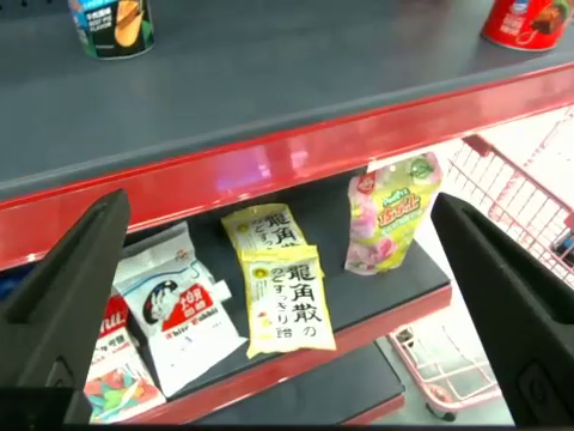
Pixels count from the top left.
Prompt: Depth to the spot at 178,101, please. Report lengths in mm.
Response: 288 mm

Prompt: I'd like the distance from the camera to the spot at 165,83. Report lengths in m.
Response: 0.308 m

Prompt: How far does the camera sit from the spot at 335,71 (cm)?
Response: 33.0 cm

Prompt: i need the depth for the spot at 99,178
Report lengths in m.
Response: 0.233 m

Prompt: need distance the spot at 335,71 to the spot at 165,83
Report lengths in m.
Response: 0.139 m

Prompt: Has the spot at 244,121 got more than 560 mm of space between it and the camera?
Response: no

